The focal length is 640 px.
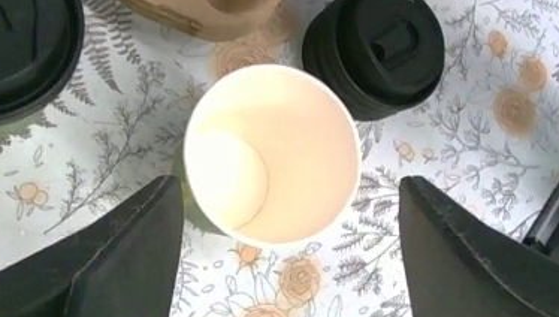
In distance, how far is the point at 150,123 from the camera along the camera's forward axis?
400mm

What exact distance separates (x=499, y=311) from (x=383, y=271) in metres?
0.367

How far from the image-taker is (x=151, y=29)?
409 mm

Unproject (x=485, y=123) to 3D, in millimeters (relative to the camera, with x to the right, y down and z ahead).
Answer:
(158, -27, 487)

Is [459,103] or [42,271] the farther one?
[459,103]

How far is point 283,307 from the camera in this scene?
0.410 metres

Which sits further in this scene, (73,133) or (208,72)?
(208,72)

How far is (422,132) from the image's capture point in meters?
0.466

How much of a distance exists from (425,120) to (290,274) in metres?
0.152

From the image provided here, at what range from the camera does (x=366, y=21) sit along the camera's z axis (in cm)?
39.9

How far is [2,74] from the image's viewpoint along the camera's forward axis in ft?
0.836

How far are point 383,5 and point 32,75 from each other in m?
0.232

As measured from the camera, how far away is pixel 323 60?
0.416 meters

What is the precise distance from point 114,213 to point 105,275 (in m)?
0.028

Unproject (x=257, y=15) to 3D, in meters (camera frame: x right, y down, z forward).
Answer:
(-0.012, -0.082, 0.362)

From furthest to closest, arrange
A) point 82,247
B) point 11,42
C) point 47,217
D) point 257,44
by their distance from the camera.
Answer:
1. point 257,44
2. point 47,217
3. point 11,42
4. point 82,247

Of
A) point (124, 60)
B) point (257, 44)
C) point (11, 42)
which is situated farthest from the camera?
point (257, 44)

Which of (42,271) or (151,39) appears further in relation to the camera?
(151,39)

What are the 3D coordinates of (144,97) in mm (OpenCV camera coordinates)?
(-84, -38, 401)

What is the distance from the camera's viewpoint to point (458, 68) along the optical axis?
486mm

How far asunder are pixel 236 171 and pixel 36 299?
1.084ft

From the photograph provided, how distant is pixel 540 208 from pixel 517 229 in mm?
29

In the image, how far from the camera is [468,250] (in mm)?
97
